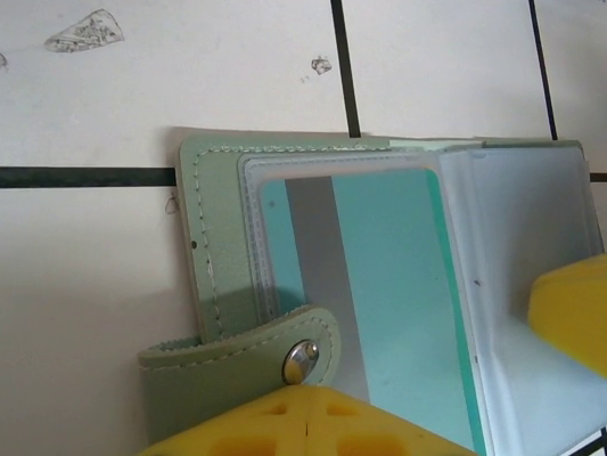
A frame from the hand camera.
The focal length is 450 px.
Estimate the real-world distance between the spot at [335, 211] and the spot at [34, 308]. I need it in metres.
0.065 meters
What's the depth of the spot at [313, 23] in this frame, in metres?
0.122 meters
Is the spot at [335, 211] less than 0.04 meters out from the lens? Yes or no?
no
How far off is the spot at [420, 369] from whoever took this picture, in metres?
0.113 meters
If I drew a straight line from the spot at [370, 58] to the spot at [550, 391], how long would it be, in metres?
0.116 meters
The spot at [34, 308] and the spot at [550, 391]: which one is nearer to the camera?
the spot at [34, 308]
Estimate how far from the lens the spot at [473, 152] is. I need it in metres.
0.137 meters
